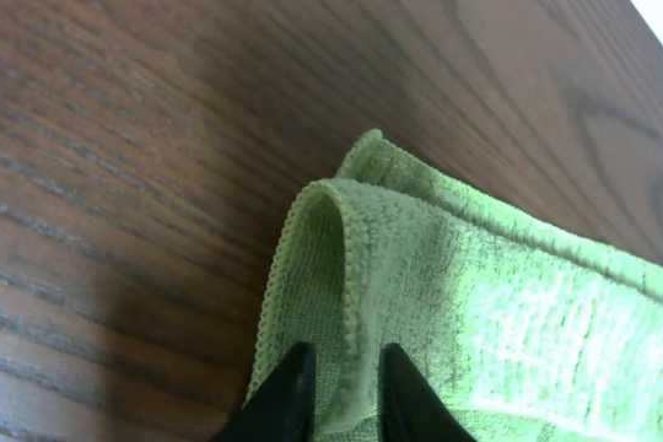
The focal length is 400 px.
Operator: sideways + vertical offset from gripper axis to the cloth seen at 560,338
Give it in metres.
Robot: 0.098m to the right; 0.053m down
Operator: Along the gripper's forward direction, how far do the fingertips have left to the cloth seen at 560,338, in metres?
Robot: 0.066m
